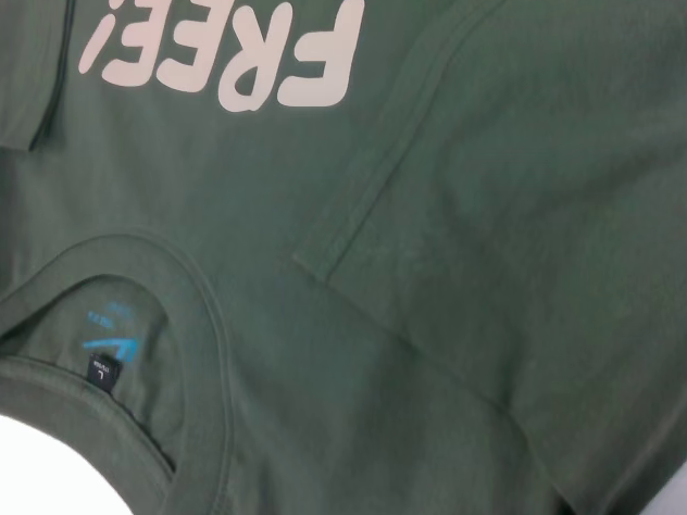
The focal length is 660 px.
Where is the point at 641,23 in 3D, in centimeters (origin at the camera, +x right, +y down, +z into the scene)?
(9.2, -7.2, 20.4)

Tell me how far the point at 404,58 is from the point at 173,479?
19.0 centimetres

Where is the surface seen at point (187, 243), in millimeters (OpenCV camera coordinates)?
(-68, -6, 290)

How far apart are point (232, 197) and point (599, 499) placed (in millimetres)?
180

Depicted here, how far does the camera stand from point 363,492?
0.223 metres

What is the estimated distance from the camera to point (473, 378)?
0.691 ft

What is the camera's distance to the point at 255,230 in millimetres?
271

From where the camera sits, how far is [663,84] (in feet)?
0.647

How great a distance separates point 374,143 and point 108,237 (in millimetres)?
146

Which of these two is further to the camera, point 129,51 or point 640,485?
point 129,51

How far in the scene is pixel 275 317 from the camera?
0.843 ft

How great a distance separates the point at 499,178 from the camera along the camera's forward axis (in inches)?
8.62

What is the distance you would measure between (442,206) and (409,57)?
6.3 cm

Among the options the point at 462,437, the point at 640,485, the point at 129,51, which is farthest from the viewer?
the point at 129,51

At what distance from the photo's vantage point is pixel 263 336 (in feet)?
0.848

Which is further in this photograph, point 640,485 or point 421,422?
point 421,422

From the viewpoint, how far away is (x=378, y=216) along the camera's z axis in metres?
0.242

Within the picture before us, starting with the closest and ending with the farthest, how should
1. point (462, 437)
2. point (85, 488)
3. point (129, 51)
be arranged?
point (462, 437) < point (85, 488) < point (129, 51)

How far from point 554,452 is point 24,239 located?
0.289 meters

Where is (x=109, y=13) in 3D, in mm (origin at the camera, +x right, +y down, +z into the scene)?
(-125, -130, 356)

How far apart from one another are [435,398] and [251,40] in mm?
178

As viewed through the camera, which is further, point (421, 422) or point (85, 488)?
point (85, 488)

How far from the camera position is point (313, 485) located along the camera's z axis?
234 millimetres
